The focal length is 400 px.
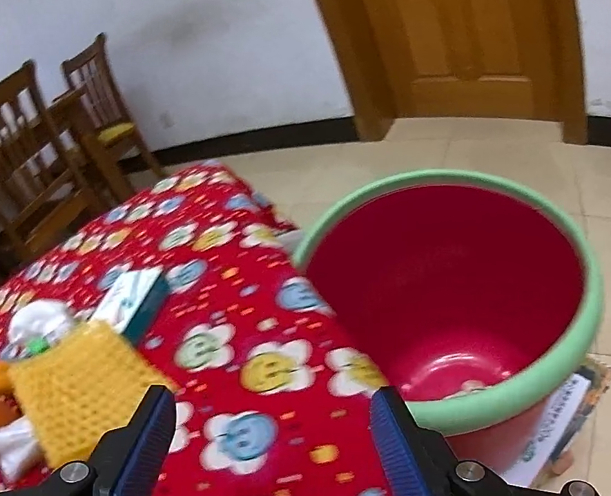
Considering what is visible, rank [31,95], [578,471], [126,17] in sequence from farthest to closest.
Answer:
1. [126,17]
2. [31,95]
3. [578,471]

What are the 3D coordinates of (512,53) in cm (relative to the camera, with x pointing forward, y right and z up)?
(135.5, 86.4, 82.3)

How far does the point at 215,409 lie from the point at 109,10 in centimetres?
231.2

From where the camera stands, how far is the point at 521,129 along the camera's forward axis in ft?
4.752

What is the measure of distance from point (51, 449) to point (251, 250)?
200 millimetres

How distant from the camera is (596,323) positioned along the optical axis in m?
0.188

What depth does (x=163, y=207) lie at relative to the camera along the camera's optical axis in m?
0.439

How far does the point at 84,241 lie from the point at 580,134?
1.617m

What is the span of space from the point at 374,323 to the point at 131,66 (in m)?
2.181

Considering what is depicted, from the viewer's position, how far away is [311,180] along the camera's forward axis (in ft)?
5.300

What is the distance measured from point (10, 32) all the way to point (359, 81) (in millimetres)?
2420

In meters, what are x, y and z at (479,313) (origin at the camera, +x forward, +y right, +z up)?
(0.422, 0.200, -0.070)

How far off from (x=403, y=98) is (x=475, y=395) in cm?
177.4

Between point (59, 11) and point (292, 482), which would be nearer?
point (292, 482)

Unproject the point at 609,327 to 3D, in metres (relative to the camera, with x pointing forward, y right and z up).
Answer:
(0.696, 0.693, -0.155)

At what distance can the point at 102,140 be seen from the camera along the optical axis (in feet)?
5.178

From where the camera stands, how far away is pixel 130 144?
1716mm

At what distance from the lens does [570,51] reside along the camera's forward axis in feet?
3.456

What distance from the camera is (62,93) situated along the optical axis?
2306 mm

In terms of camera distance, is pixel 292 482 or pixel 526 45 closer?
pixel 292 482

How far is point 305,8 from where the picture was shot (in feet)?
4.676

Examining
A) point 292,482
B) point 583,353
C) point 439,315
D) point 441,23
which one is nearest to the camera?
point 292,482

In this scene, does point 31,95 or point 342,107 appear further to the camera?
point 342,107
